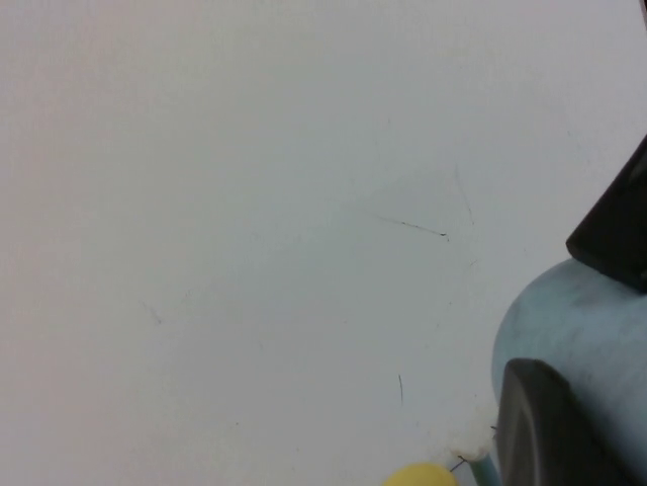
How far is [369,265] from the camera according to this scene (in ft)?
1.415

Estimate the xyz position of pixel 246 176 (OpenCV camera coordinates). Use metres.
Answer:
(-0.054, -0.050, 0.424)

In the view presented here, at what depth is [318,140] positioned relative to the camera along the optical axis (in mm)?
431

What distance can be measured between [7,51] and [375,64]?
0.813 feet

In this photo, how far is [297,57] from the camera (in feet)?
1.410

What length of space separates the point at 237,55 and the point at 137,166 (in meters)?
0.102

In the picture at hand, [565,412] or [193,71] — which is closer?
[565,412]

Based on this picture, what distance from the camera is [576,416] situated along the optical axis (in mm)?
91

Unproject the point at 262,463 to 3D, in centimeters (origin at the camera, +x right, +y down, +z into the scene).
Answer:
(-4.2, 14.4, 41.5)

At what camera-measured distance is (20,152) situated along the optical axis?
411 mm

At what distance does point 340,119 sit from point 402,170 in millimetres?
57

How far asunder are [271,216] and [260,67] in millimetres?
104

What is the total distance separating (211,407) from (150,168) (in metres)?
0.167

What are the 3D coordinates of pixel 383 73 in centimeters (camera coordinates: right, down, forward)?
(4.1, -12.4, 43.6)

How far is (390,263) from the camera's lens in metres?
0.431

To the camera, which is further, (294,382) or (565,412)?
(294,382)

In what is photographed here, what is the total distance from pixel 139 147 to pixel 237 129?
0.068 metres

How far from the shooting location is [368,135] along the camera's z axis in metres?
0.435

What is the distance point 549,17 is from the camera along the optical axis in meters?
0.440

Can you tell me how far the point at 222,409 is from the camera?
1.361ft
